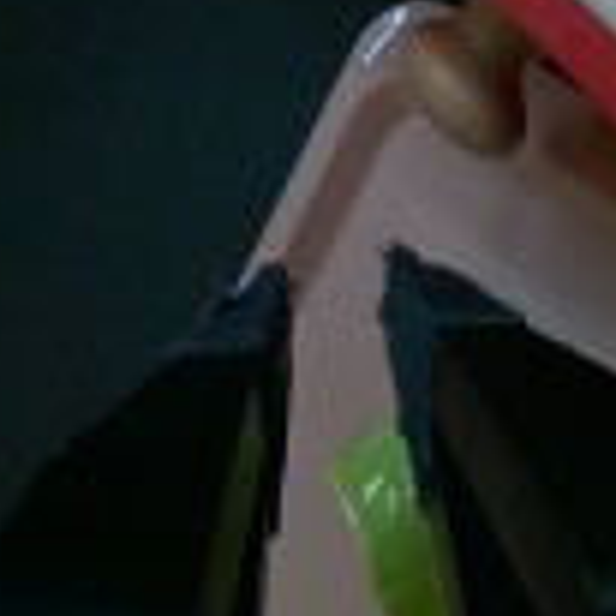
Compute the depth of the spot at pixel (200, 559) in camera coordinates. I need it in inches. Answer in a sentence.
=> The spot at pixel (200, 559) is at a depth of 3.0 in.
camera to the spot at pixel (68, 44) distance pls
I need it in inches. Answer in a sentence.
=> The z-distance from the camera to the spot at pixel (68, 44) is 10.8 in.
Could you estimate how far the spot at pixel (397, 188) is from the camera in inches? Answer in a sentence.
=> The spot at pixel (397, 188) has a depth from the camera of 8.9 in.
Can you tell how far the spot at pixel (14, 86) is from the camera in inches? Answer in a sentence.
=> The camera sees the spot at pixel (14, 86) at a depth of 11.2 in.
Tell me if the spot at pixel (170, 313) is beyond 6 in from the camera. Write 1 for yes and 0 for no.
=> 1
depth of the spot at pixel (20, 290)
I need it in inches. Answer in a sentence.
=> Measured from the camera, the spot at pixel (20, 290) is 11.2 in away.
